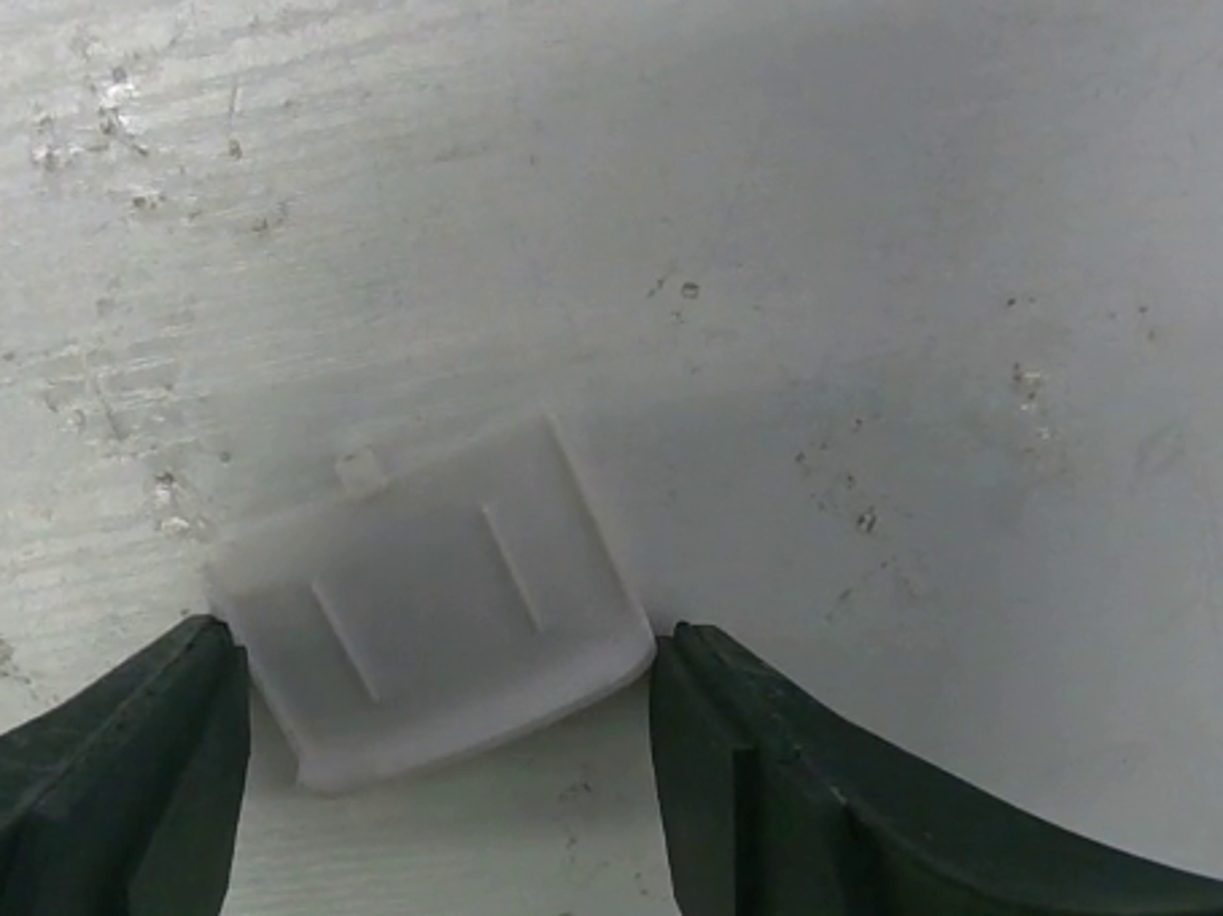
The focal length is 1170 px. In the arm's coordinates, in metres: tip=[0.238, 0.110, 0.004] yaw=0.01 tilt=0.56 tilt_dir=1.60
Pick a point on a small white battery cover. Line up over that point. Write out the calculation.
Small white battery cover: pixel (437, 602)
Spot straight below the gripper: (447, 635)
Gap right in the picture ≈ -0.001 m
Gap up in the picture ≈ 0.004 m
Picture right, in the arm's axes = (cos(yaw), sin(yaw)) = (cos(0.01), sin(0.01)) = (1.000, 0.010)
Picture up, in the arm's axes = (-sin(yaw), cos(yaw)) = (-0.010, 1.000)
Move = gap right * picture right + gap up * picture up = -0.001 * (1.000, 0.010) + 0.004 * (-0.010, 1.000) = (-0.001, 0.004) m
New position = tip + move = (0.238, 0.110) + (-0.001, 0.004) = (0.237, 0.114) m
Distance to move = sqrt((-0.001)^2 + 0.004^2) = 0.004 m
Lined up before moving (within 0.02 m)? 0.004 < 0.02, so yes
